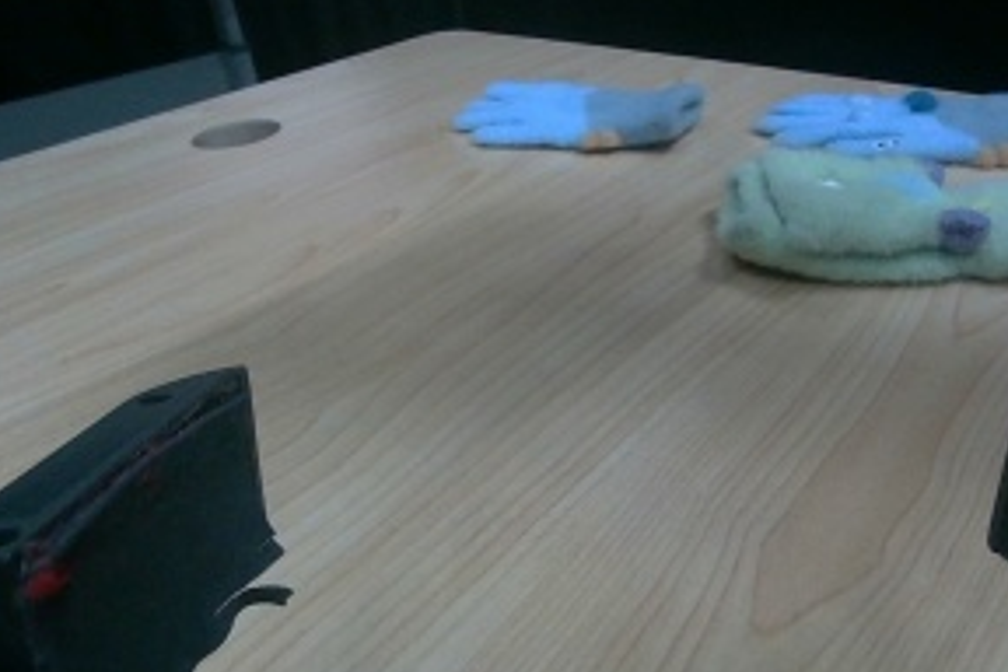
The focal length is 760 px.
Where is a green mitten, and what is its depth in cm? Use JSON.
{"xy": [831, 215], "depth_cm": 24.6}
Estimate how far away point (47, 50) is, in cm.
136.9
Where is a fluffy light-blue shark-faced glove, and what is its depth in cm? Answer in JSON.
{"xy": [547, 113], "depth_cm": 39.5}
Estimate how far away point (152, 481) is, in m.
0.07
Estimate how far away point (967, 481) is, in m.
0.18
